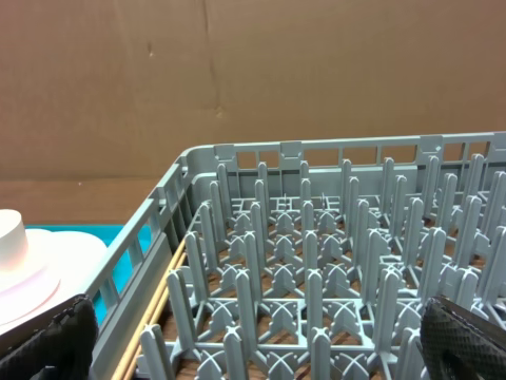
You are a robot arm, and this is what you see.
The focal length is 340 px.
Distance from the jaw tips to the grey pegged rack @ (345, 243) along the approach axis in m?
About 0.269 m
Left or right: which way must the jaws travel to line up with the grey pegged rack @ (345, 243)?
Right
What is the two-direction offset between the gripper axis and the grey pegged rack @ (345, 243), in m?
0.101 m to the right and 0.155 m down
